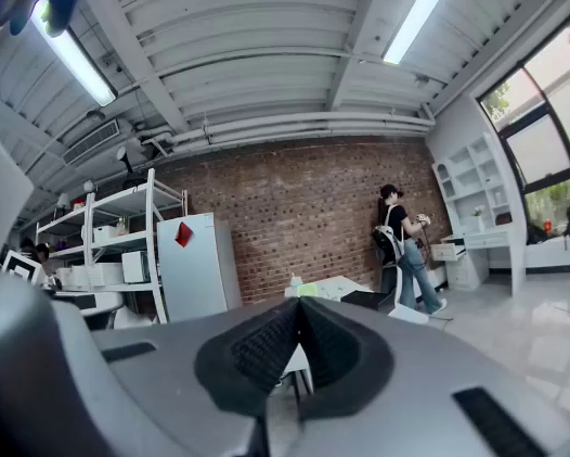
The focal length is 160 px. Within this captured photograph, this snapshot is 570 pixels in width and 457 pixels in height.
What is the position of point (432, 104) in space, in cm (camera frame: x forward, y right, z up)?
(163.7, 243.1, 203.4)

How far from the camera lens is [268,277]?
1.81 m

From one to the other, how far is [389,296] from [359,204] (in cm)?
150.6

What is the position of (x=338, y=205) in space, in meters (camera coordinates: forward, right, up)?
(1.936, 0.661, 0.277)

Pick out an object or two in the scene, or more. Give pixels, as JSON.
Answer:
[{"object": "person", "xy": [415, 264]}]

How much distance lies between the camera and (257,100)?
1.68m

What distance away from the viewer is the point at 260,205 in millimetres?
1907

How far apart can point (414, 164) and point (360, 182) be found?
3.856 ft

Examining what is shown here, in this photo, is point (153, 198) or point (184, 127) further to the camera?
point (184, 127)

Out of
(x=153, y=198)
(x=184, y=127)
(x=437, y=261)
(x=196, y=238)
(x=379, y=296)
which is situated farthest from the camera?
(x=437, y=261)

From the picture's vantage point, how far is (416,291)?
1.81 meters

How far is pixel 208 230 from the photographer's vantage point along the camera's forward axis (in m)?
1.24

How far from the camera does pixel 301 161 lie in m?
1.99

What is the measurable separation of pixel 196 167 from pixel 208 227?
1183 mm

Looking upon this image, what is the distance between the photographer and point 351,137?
2.07 m

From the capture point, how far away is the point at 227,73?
4.065ft

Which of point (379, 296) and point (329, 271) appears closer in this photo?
point (379, 296)

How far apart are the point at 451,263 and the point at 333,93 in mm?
2842
